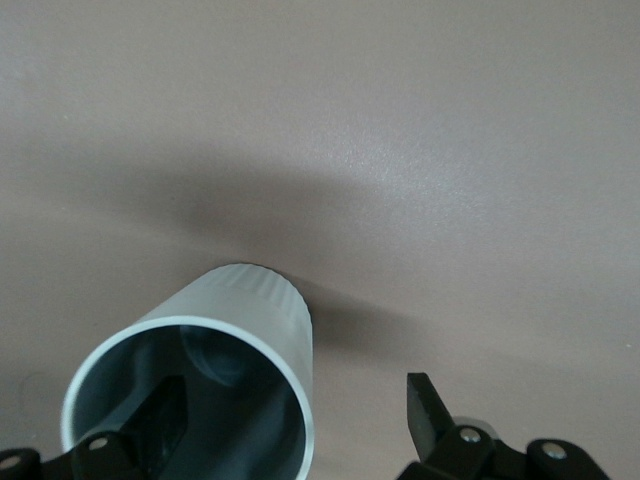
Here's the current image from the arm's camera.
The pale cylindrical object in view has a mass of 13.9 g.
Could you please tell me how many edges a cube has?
A cube has twelve edges.

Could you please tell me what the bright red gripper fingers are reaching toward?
The gripper fingers are actually black rather than red, and they are reaching toward a pale, hollow cylindrical object.

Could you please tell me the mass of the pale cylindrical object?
The pale cylindrical object has a mass of 13.9 g.

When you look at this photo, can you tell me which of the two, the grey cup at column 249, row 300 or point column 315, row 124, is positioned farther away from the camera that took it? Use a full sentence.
Depth comparison of the grey cup at column 249, row 300 and point column 315, row 124: the farther is point column 315, row 124.

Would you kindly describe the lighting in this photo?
Dim and soft, with blurry shadows

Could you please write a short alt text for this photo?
A robot gripper reaches toward a hollow, cup-like object on a plain surface.

